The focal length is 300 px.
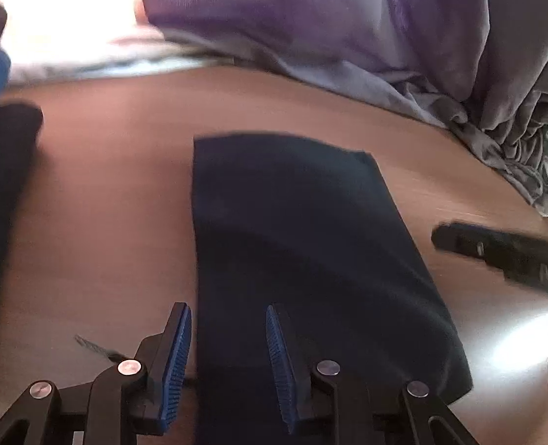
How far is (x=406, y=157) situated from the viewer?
353 millimetres

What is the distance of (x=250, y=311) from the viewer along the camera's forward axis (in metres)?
0.170

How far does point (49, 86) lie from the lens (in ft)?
0.834

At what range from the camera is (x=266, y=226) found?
0.667 ft

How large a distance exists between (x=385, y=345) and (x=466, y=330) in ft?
0.404

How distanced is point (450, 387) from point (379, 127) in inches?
12.47

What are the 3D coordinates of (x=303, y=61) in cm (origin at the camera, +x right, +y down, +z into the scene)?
(4.6, -22.0, 37.4)

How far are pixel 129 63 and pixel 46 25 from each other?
0.129 metres

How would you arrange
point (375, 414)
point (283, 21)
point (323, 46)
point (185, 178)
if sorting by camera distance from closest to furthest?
1. point (375, 414)
2. point (185, 178)
3. point (283, 21)
4. point (323, 46)

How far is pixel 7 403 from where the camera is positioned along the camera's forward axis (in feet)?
0.319

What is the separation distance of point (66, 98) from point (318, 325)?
32.3 centimetres

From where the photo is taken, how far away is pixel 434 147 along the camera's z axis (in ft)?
1.330

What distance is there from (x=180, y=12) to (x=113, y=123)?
6.83 inches

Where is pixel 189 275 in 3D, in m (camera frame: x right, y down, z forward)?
(-0.053, 0.034, 0.184)

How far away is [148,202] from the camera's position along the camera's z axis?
206 mm

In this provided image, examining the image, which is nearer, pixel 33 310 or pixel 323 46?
pixel 33 310

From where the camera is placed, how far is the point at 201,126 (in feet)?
0.891

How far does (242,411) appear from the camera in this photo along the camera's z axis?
135 millimetres

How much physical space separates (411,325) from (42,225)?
267 millimetres

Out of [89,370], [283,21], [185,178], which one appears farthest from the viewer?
[283,21]

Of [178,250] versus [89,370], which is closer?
[89,370]

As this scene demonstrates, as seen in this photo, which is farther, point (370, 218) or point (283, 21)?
point (283, 21)

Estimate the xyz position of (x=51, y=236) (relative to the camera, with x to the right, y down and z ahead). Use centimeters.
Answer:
(-15.1, 0.9, 16.6)
